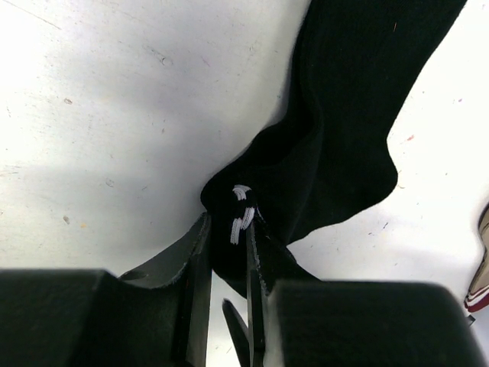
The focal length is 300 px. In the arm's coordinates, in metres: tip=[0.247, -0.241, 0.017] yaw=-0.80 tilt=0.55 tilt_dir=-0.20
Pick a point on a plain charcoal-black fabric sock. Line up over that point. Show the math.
Plain charcoal-black fabric sock: pixel (319, 166)
Where the gripper would land: (231, 221)
Gap right in the picture: about 0.056 m
Gap up in the picture: about 0.014 m
Picture right, in the arm's axes = (cos(yaw), sin(yaw)) = (cos(-0.80), sin(-0.80)) = (0.697, -0.717)
Picture up, in the arm's axes = (-sin(yaw), cos(yaw)) = (0.717, 0.697)
Move = gap right * picture right + gap up * picture up = 0.056 * (0.697, -0.717) + 0.014 * (0.717, 0.697) = (0.049, -0.030) m
Goal = tip + move = (0.247, -0.241) + (0.049, -0.030) = (0.296, -0.271) m
Length of the move = sqrt(0.049^2 + (-0.030)^2) = 0.057 m
Lined up before moving (within 0.02 m)? 0.057 >= 0.02, so no
